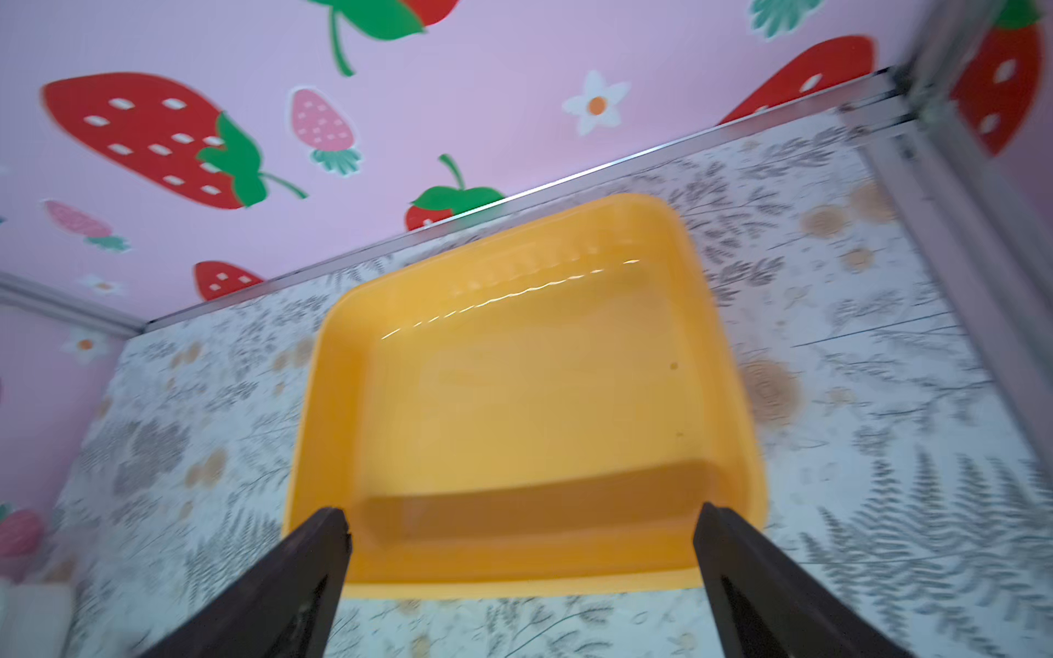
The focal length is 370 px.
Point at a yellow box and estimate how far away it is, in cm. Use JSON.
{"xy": [528, 426], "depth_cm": 32.7}
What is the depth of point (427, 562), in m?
0.313
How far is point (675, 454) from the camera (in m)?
0.274
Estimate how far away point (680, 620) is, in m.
0.239
